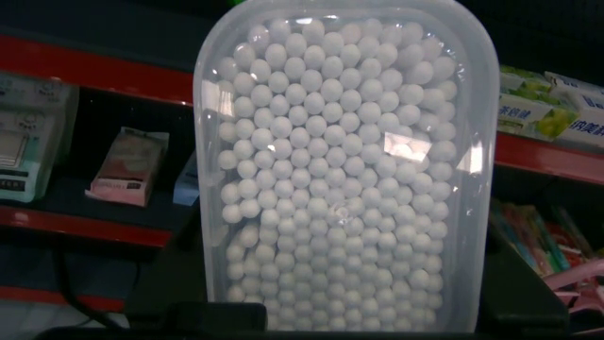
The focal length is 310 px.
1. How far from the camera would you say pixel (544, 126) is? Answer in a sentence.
From the viewpoint of this photo, pixel (544, 126) is 40.5 centimeters away.
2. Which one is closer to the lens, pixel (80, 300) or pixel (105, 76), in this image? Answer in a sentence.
The nearer to the camera, of pixel (80, 300) and pixel (105, 76), is pixel (105, 76).
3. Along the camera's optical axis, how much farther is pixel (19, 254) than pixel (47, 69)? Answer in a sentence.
The camera's distance to pixel (19, 254) is greater than its distance to pixel (47, 69) by 56.1 centimeters.
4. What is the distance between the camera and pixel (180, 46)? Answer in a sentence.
The estimated depth of pixel (180, 46) from the camera is 39.1 centimeters.
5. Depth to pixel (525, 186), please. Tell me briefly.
Pixel (525, 186) appears at a camera distance of 88.8 centimeters.
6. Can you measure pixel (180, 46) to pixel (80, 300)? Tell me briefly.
Straight-line distance, pixel (180, 46) to pixel (80, 300): 88.9 centimeters.
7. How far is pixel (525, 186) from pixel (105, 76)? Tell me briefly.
The Euclidean distance from pixel (525, 186) to pixel (105, 76) measures 103.4 centimeters.
